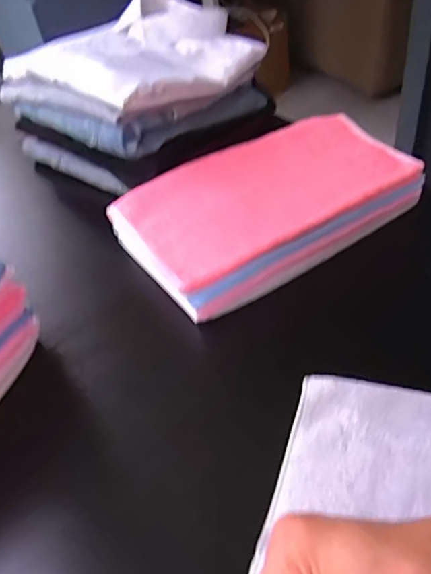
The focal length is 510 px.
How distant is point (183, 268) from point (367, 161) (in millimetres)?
276

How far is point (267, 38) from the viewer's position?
224.2cm

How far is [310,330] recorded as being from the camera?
2.468ft

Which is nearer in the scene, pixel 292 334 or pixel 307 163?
pixel 307 163

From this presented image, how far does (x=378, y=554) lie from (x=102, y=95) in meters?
0.573

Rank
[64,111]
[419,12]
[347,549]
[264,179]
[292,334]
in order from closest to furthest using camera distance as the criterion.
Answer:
[347,549] → [264,179] → [64,111] → [292,334] → [419,12]

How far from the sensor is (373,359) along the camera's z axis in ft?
2.311

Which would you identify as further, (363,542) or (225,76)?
(225,76)

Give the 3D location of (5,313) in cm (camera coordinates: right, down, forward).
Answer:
(-19.1, 2.7, 48.8)

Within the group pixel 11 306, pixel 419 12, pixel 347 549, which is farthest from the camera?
pixel 419 12

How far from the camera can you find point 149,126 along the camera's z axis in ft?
2.127

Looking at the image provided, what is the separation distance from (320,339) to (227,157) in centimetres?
29.4

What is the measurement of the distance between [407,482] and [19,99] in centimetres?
70.3

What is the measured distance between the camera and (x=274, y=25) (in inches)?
88.12

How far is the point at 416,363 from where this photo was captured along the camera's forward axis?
66.8 cm

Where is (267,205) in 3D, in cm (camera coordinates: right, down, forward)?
(6.0, -8.9, 57.7)

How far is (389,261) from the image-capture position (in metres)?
0.658

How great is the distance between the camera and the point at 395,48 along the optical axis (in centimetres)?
175.3

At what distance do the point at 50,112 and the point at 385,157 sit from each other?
17.02 inches

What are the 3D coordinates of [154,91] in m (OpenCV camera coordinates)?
(-0.069, -0.228, 0.639)

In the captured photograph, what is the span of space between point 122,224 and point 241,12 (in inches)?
80.77

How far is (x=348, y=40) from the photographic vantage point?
1.862 meters

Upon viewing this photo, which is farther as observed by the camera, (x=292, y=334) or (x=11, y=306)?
(x=292, y=334)
